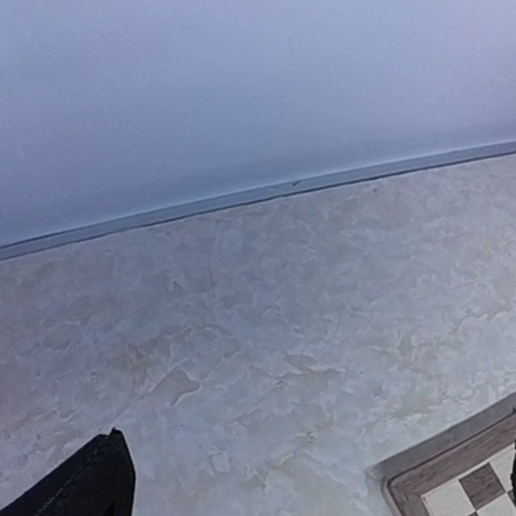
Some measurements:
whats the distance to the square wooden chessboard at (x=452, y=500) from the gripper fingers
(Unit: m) about 0.279 metres
